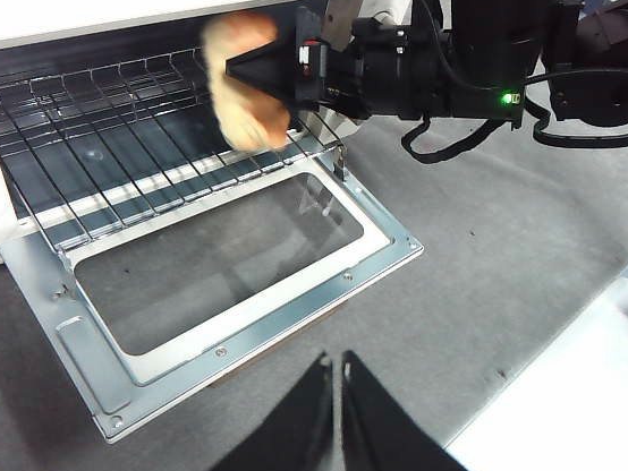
Query: Give me the depth of the door at (229, 335). Reply in plain English.
Result: It's roughly 36.2 cm from the lens.
Query: What's the distance to the spot at pixel (594, 448) from the camera position? Reply in plain English.
Result: The depth is 42.3 cm.
Query: Estimate the camera's range to the bread. Reply in plain English.
Result: 38.2 cm, roughly.
